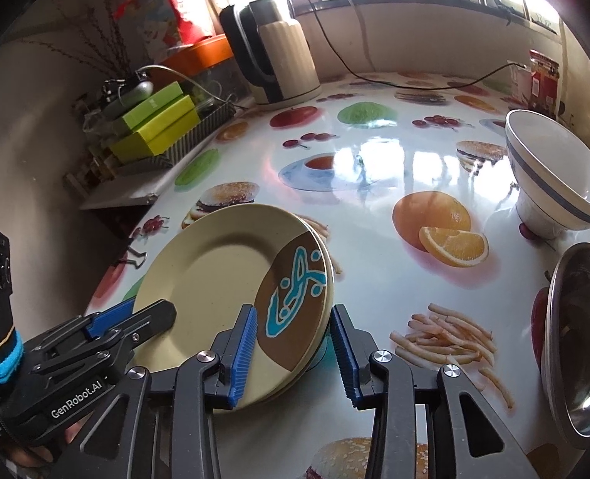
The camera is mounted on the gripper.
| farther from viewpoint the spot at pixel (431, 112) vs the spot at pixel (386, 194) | The spot at pixel (431, 112) |
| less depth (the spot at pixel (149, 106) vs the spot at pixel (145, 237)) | The spot at pixel (145, 237) |
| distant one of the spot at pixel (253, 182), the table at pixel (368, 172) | The spot at pixel (253, 182) |
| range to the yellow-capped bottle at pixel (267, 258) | Not visible |
